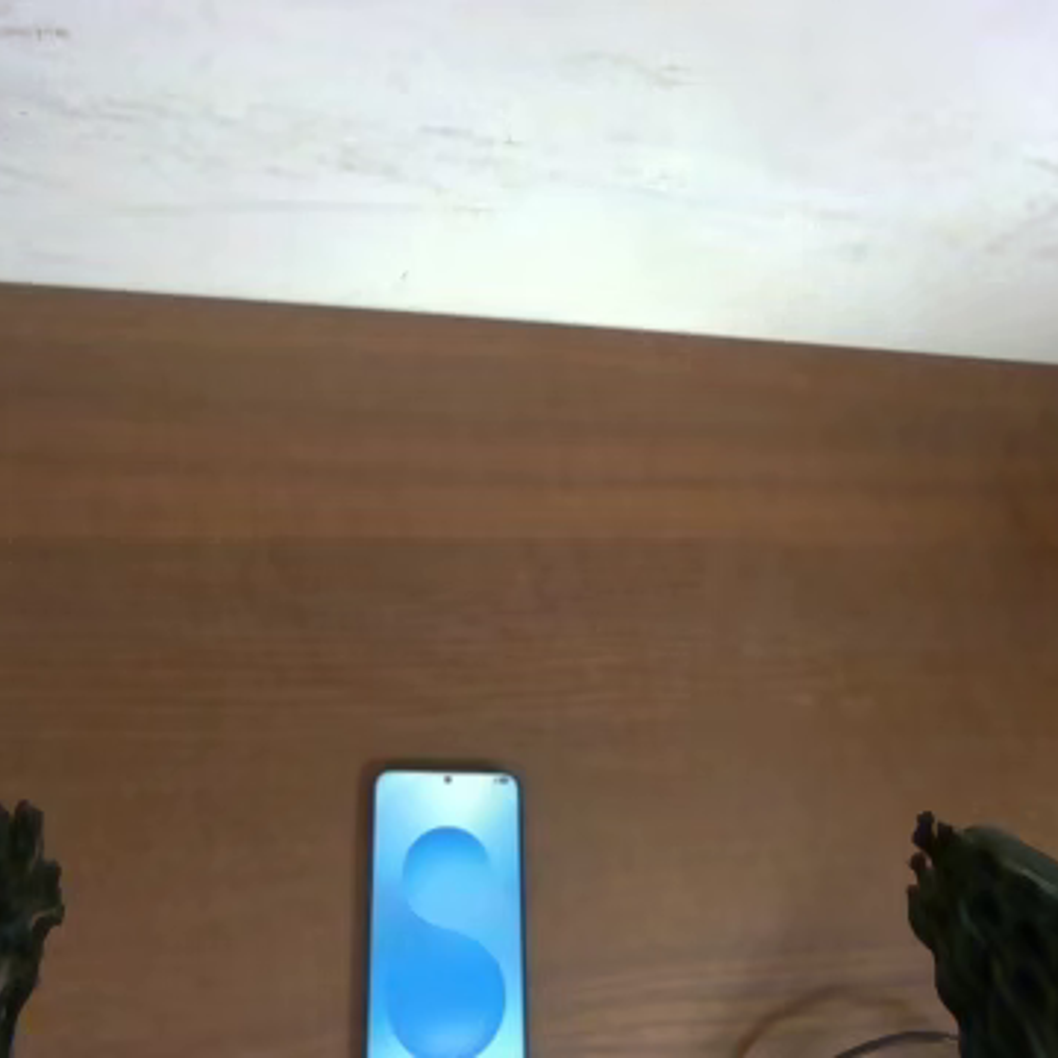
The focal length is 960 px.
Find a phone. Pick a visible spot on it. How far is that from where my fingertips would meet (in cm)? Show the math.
Where the fingertips would meet: at (493, 869), depth ≈ 9.5 cm
Phone: at (448, 997), depth ≈ 43.9 cm
Forward = object depth - fingertip depth = 43.9 - 9.5 = 34.4 cm
Right of the fingertips ≈ -2.5 cm
Down from the fingertips ≈ 18.2 cm
Distance = √(forward² + right² + down²) = √(34.4² + (-2.5)² + 18.2²) = 39.0 cm
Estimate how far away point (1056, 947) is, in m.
0.08
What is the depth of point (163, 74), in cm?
41.2
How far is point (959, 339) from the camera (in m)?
0.69
